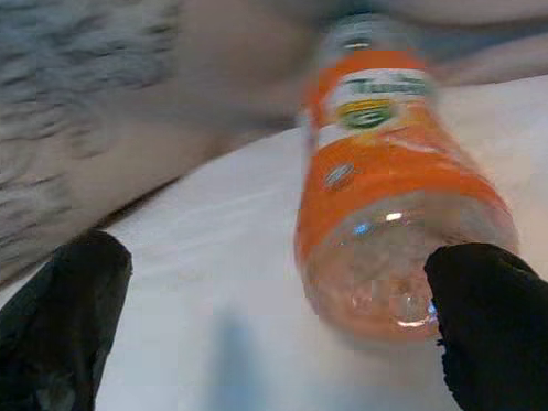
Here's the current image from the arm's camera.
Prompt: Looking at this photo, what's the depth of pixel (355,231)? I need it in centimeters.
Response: 12.4 centimeters

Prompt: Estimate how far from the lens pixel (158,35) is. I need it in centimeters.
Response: 18.3 centimeters

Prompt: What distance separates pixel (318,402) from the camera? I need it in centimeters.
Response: 13.7 centimeters

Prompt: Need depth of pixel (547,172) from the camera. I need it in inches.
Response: 6.1 inches

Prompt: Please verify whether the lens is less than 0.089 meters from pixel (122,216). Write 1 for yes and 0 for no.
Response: 0

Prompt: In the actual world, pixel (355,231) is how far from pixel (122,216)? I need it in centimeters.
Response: 13.1 centimeters

